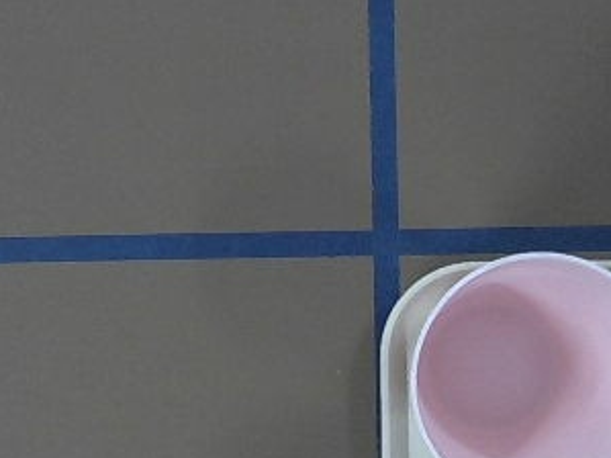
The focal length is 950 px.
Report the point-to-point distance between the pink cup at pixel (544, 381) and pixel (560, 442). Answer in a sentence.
distance from the pink cup at pixel (544, 381) to pixel (560, 442) is roughly 3.4 cm

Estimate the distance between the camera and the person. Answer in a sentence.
I can't tell, because I don't see any person.

